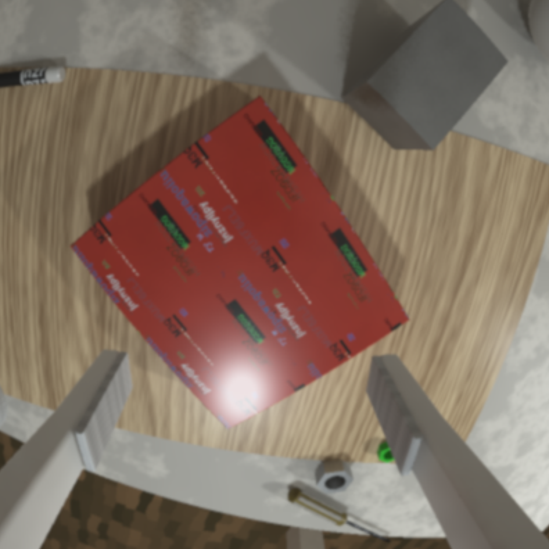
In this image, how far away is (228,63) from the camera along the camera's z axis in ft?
0.662

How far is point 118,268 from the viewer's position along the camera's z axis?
0.201m

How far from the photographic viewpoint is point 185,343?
0.709 feet

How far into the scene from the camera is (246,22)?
0.638 feet

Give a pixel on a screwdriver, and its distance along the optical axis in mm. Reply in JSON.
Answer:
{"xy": [323, 510], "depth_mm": 294}

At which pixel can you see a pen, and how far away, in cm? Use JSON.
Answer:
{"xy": [10, 79], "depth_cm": 18.6}

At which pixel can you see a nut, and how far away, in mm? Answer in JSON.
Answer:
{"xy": [334, 481], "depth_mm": 292}

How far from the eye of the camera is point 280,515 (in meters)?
0.312

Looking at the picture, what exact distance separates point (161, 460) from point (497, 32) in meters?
0.400

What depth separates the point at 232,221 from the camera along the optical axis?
0.196 metres

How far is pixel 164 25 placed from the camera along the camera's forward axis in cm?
19.2

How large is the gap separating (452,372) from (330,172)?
173 mm

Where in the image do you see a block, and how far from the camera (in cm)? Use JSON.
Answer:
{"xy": [427, 79], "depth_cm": 15.4}

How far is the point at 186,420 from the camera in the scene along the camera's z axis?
27.4 cm

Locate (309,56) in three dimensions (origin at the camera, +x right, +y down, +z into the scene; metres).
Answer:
(0.022, -0.124, 0.202)

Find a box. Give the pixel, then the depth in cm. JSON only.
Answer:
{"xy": [241, 269], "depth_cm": 20.4}

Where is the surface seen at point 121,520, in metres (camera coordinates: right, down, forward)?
(-0.697, 1.173, 1.517)
